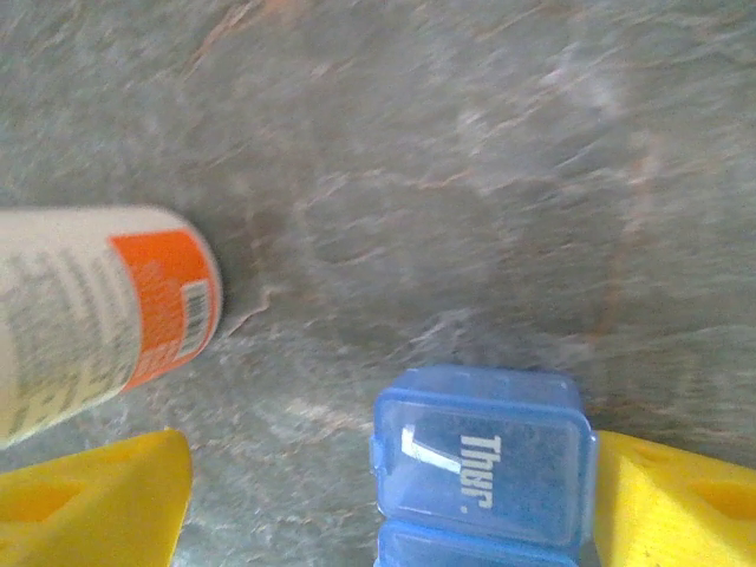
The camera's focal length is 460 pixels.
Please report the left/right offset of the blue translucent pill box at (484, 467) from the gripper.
About 0.7 inches right.
